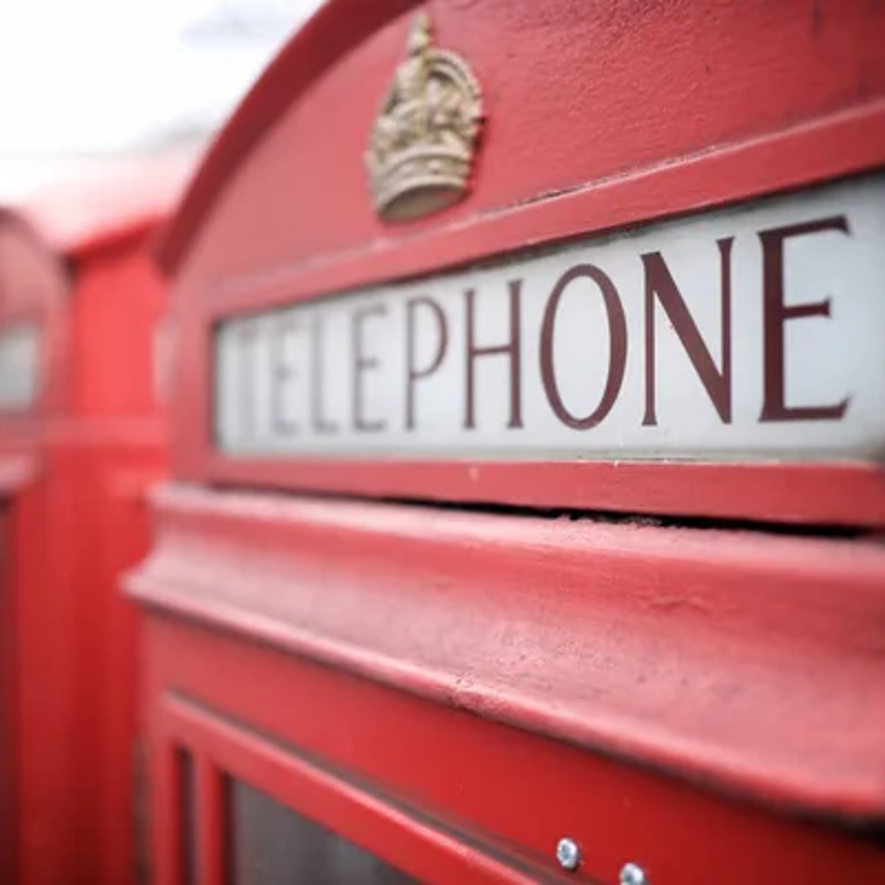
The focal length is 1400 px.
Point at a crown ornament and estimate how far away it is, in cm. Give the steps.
Position in the image: (423, 131)
Edge pixels: (408, 220), (428, 14)
Apparent size = √((428 - 408)² + (220 - 14)²) = 207 px
Physical size ≈ 15.6 cm
Depth = focal length × physical size / apparent size = 1400 × 15.6 / 207 = 105.5 cm
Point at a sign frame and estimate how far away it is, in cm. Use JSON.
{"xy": [644, 202], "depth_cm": 88.7}
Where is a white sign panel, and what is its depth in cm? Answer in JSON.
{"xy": [600, 348], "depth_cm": 93.3}
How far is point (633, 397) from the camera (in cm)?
90.9
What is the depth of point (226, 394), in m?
1.394
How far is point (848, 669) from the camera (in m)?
0.776
